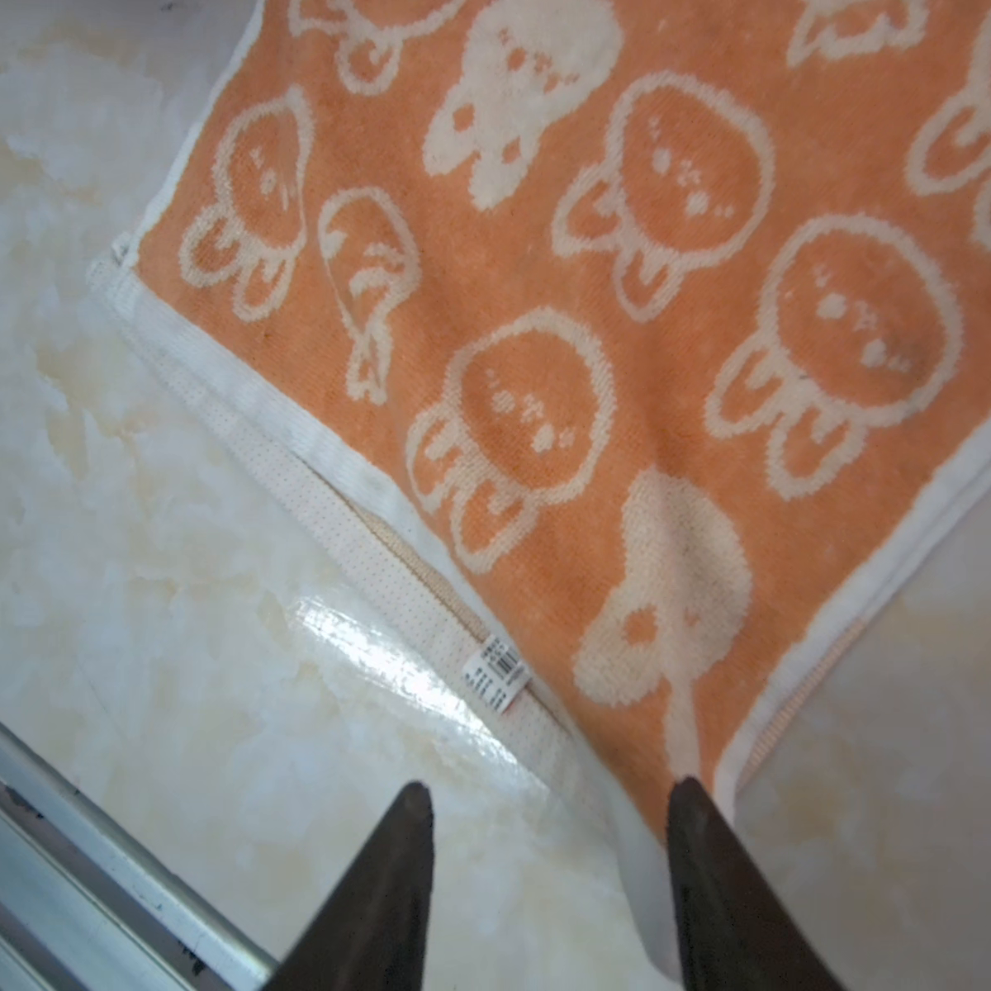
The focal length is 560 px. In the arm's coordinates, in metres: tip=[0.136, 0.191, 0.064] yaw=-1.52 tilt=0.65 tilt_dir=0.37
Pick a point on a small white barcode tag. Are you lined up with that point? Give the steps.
Small white barcode tag: at (497, 672)
Where the gripper would land if it went straight down: (586, 730)
Error right in the picture ~ -0.024 m
Error up in the picture ~ 0.013 m
Picture right, in the arm's axes = (cos(yaw), sin(yaw)) = (cos(-1.52), sin(-1.52)) = (0.051, -0.999)
Picture up, in the arm's axes = (-sin(yaw), cos(yaw)) = (0.999, 0.051)
Move = error right * picture right + error up * picture up = -0.024 * (0.051, -0.999) + 0.013 * (0.999, 0.051) = (0.012, 0.025) m
Goal = tip + move = (0.136, 0.191) + (0.012, 0.025) = (0.148, 0.216) m
Length of the move = sqrt(0.012**2 + 0.025**2) = 0.028 m
Lined up (within 0.02 m)? 0.028 >= 0.02, so no
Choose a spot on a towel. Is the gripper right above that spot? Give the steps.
Towel: at (629, 301)
Where the gripper would land if it went straight down: (586, 730)
Error right in the picture ~ 0.015 m
Error up in the picture ~ 0.102 m
Picture right, in the arm's axes = (cos(yaw), sin(yaw)) = (cos(-1.52), sin(-1.52)) = (0.051, -0.999)
Picture up, in the arm's axes = (-sin(yaw), cos(yaw)) = (0.999, 0.051)
Move = error right * picture right + error up * picture up = 0.015 * (0.051, -0.999) + 0.102 * (0.999, 0.051) = (0.103, -0.010) m
Goal = tip + move = (0.136, 0.191) + (0.103, -0.010) = (0.239, 0.181) m
Length of the move = sqrt(0.103**2 + (-0.010)**2) = 0.103 m
Lined up (within 0.02 m)? 0.103 >= 0.02, so no
